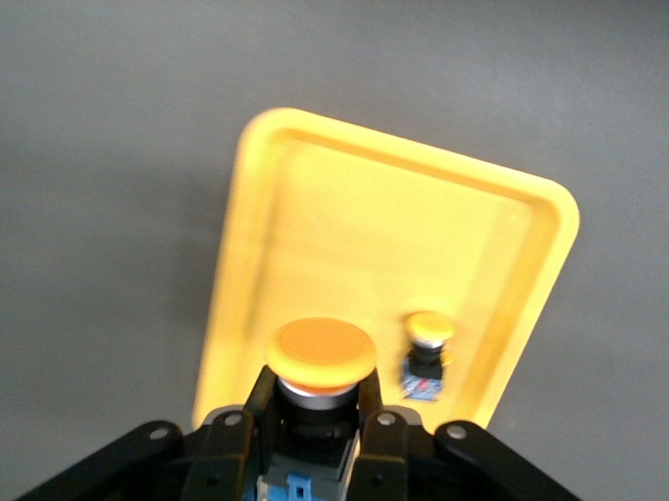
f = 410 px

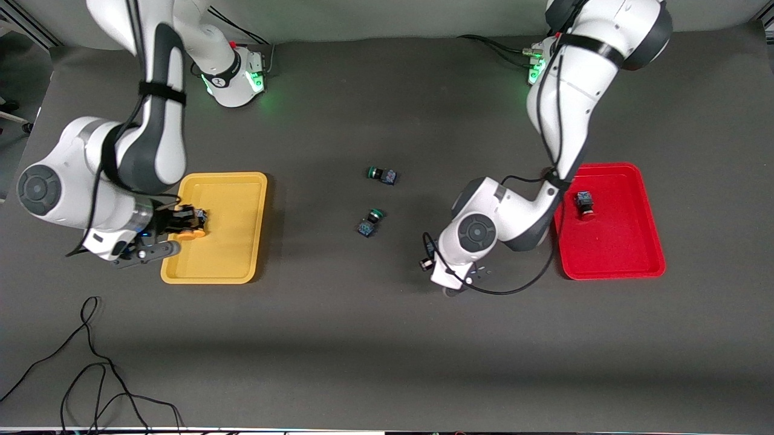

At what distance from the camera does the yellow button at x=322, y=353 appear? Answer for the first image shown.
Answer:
14.6 centimetres
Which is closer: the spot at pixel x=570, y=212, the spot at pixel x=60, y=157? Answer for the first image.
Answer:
The spot at pixel x=570, y=212
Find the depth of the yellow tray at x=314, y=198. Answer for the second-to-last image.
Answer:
34.6 centimetres
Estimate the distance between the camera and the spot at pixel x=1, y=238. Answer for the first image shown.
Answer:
38.4 centimetres
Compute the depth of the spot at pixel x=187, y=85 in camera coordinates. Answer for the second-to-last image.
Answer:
32.8 centimetres
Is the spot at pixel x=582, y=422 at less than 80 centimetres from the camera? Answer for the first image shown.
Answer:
Yes
